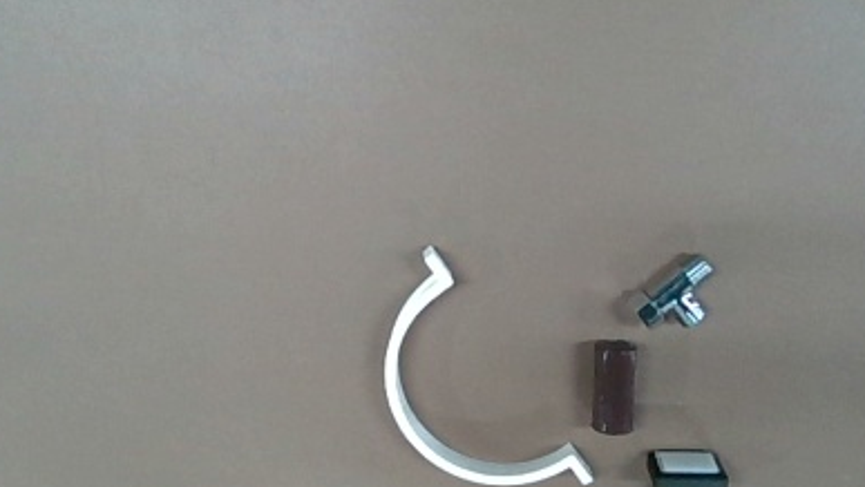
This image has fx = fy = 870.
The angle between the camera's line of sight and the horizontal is 80°.
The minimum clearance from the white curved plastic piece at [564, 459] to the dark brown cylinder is 2.2 centimetres.
